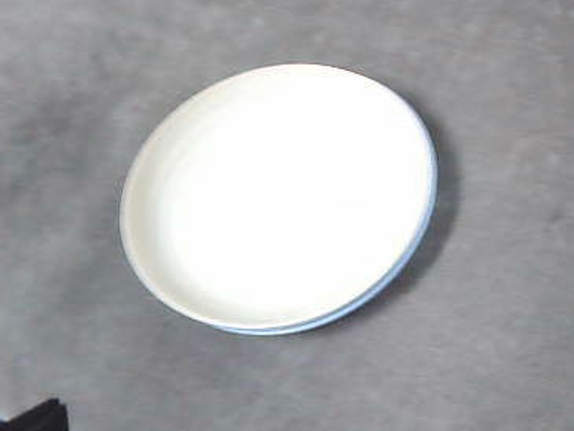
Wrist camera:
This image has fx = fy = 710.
Depth to the white plate at 275,194, please. No need to be exact.
=> Maybe 48 centimetres.
Hey, how wide's the white plate at 275,194? No need to be exact.
=> It measures about 22 centimetres.
